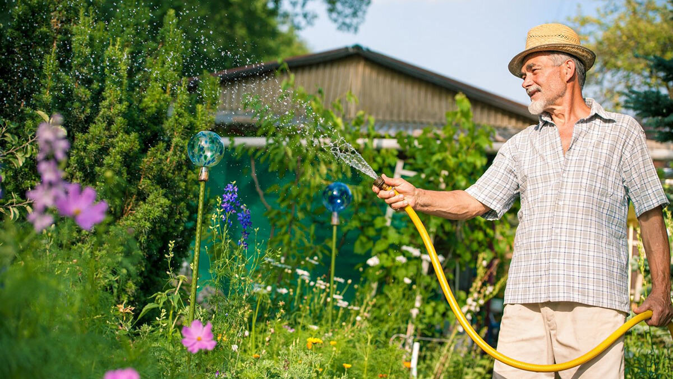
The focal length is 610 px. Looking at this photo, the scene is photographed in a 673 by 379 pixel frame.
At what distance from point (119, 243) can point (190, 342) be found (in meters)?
1.40

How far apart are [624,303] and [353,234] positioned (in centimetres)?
340

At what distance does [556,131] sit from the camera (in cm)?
254

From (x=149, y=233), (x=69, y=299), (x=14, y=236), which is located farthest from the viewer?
(x=149, y=233)

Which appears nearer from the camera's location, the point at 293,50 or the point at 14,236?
the point at 14,236

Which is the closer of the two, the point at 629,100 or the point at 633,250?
the point at 629,100

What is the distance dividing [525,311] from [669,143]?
9.07 metres

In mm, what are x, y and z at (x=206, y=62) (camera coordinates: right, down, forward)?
(-850, -830, 3982)

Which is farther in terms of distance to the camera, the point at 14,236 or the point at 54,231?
the point at 54,231

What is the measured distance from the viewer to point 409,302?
4.82 meters

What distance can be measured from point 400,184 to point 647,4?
23.0m

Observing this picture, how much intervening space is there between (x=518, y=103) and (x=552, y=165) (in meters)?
8.47

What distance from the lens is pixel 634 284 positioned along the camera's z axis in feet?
19.4

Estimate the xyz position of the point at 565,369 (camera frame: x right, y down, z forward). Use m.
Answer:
(0.84, 0.66, 2.24)

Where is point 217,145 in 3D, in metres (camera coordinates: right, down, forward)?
(-0.50, -0.19, 2.55)

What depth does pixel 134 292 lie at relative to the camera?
3043mm

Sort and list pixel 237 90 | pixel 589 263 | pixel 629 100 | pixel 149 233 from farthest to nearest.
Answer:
1. pixel 237 90
2. pixel 629 100
3. pixel 149 233
4. pixel 589 263

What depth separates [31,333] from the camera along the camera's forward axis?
1.09 metres

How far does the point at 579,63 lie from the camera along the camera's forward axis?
103 inches

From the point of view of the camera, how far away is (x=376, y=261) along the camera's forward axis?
493cm

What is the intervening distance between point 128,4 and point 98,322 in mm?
2703

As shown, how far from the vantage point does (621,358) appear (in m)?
2.30

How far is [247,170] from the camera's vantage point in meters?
5.33
